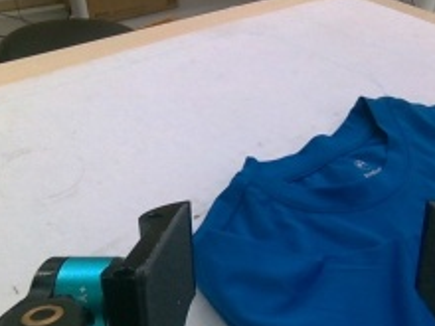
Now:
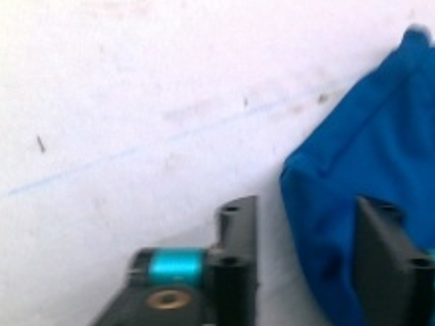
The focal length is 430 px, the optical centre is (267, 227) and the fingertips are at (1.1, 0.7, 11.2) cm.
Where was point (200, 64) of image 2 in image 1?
[113, 216]
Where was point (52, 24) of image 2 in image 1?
[16, 217]
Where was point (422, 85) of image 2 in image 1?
[256, 192]
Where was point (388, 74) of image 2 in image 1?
[233, 190]
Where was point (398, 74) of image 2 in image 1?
[239, 188]
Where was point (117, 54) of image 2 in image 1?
[58, 225]
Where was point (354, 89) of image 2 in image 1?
[213, 206]
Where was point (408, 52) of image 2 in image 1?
[244, 173]
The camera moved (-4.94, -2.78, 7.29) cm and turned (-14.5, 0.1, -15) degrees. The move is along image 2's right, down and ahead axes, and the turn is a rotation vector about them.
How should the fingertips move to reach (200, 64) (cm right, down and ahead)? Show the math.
In image 1: (113, 216)
Lens distortion: small
Without the rotation = (113, 216) rotated by (14.5, -0.1, 15) degrees = (127, 63)
Disparity in x = 127 − 200 = -73 px
Pixels from centre = 127 − 267 = -140 px
Depth = (focal length × move right − pixels from centre × move ahead) ÷ disparity = (430 × (-4.94) − (-140) × 7.29) ÷ (-73) = (-2124.2 − (-1020.6)) ÷ (-73) = -1103.6 ÷ (-73) = 15.1 cm
Right of the camera = (x − centre x) × depth ÷ focal length = (200 − 267) × 15.1 ÷ 430 = -2.4 cm
Down from the camera = (y − centre y) × depth ÷ focal length = (64 − 227) × 15.1 ÷ 430 = -5.7 cm
Offset = (right, down, depth) − fingertips = (-2.4, -5.7, 15.1) − (1.1, 0.7, 11.2) = (-3.5, -6.4, 3.9) cm
Between the fingers? no
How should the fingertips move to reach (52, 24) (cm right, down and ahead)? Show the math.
In image 1: (16, 217)
Lens distortion: small
Without the rotation = (16, 217) rotated by (14.5, -0.1, 15) degrees = (27, 36)
Disparity in x = 27 − 52 = -25 px
Pixels from centre = 27 − 267 = -240 px
Depth = (focal length × move right − pixels from centre × move ahead) ÷ disparity = (430 × (-4.94) − (-240) × 7.29) ÷ (-25) = (-2124.2 − (-1749.6)) ÷ (-25) = -374.6 ÷ (-25) = 15.0 cm
Right of the camera ≈ -7.6 cm
Down from the camera ≈ -7.2 cm
Offset = (right, down, depth) − fingertips = (-7.6, -7.2, 15.0) − (1.1, 0.7, 11.2) = (-8.7, -7.9, 3.8) cm
Between the fingers? no
